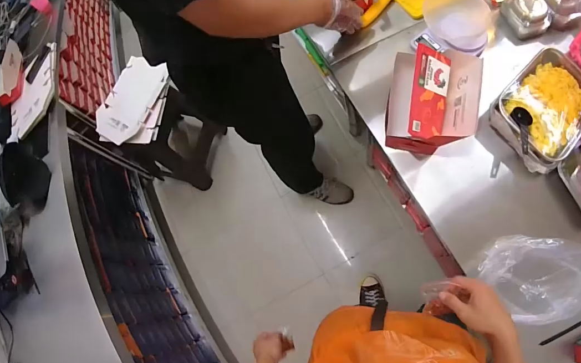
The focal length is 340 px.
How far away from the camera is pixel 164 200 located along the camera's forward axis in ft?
5.848

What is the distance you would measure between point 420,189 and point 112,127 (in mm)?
1151

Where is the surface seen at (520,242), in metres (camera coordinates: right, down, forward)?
(0.455, 0.132, 0.565)

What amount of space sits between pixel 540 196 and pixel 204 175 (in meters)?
1.453

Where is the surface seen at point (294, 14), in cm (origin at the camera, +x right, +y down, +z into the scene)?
(-0.7, -32.2, 60.9)

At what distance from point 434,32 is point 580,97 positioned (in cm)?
42.3

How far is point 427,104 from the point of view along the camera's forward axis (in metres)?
0.591

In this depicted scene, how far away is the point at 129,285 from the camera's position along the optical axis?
1136 mm

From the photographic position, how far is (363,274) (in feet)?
4.620

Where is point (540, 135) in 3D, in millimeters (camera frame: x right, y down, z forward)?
(565, -103, 618)

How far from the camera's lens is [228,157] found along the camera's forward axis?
172.9 cm

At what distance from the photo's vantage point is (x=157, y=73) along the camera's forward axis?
1237 mm

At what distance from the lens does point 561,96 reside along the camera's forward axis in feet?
2.004

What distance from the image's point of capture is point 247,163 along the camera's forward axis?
1.684 m

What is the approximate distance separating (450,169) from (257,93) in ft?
1.728

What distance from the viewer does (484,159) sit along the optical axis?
27.17 inches
